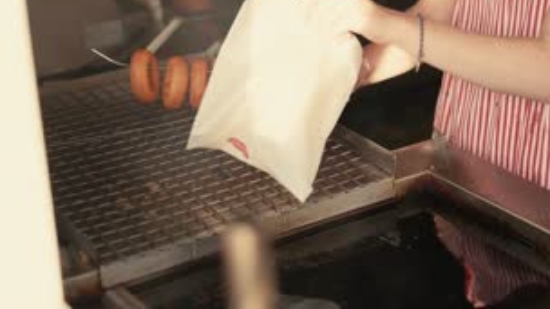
est. length of the fried donut seen at (145, 76) (meters) ... 0.08
est. distance the white paper bag seen at (277, 89) to the metal draining rack seen at (172, 183) (meters) ... 0.20
